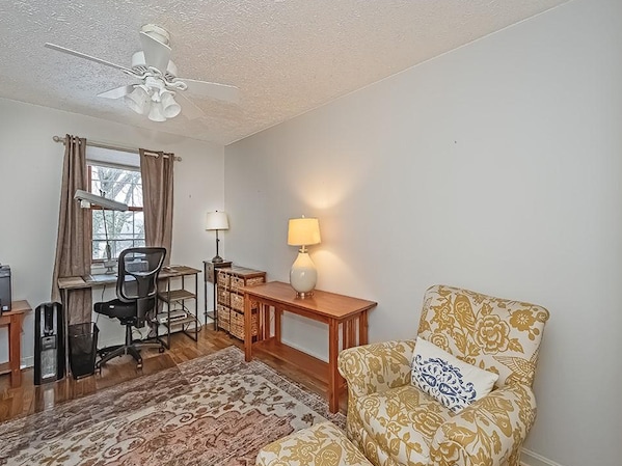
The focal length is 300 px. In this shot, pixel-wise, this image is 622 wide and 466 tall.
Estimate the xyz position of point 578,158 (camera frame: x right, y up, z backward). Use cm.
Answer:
(136, 38, -157)

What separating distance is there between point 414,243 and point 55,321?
10.4 feet

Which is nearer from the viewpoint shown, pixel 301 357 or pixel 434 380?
pixel 434 380

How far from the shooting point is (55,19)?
5.48 feet

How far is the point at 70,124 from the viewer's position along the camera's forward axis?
3.08m

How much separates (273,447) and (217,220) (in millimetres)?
3120

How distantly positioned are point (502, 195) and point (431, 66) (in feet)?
3.35

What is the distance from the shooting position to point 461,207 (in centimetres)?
200

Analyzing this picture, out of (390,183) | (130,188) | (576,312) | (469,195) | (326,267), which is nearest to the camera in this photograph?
(576,312)

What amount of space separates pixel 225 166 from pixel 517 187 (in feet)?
11.7

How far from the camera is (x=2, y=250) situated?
2.78 metres

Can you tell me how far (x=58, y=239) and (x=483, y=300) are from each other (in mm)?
3680

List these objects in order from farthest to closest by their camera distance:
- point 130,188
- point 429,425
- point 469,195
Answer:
point 130,188 → point 469,195 → point 429,425

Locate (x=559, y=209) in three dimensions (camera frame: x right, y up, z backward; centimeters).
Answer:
(131, 13, -163)

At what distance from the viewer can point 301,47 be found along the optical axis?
195 cm

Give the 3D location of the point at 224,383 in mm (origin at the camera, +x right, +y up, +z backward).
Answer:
(-725, -1265, -2559)

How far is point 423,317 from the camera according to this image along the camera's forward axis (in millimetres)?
1905

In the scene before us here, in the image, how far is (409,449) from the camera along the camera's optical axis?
126cm

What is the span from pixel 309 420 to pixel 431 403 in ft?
3.09

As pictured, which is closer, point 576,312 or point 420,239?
point 576,312

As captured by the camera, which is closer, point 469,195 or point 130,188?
point 469,195

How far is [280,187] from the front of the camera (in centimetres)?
339

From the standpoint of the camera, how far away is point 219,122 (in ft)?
11.1
